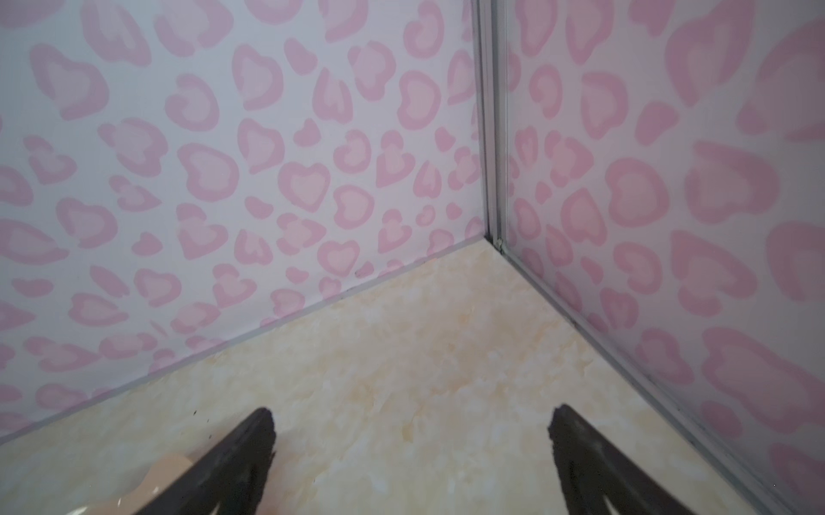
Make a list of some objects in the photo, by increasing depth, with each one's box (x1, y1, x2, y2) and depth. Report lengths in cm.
1. beige object: [67, 454, 192, 515], 29.0 cm
2. beige object: [0, 242, 753, 515], 35.6 cm

